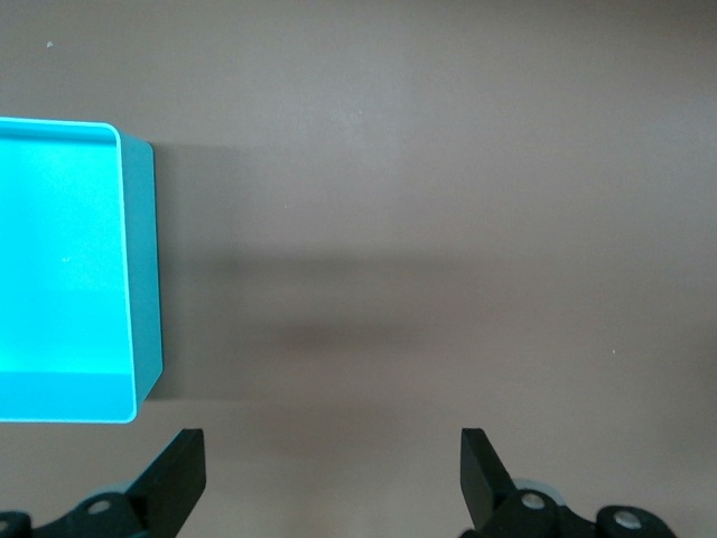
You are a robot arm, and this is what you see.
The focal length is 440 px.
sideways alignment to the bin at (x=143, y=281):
left 24.1 cm
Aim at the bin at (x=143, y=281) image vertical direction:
up
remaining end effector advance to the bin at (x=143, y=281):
33.6 cm
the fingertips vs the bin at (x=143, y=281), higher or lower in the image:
lower
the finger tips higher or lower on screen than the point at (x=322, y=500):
higher
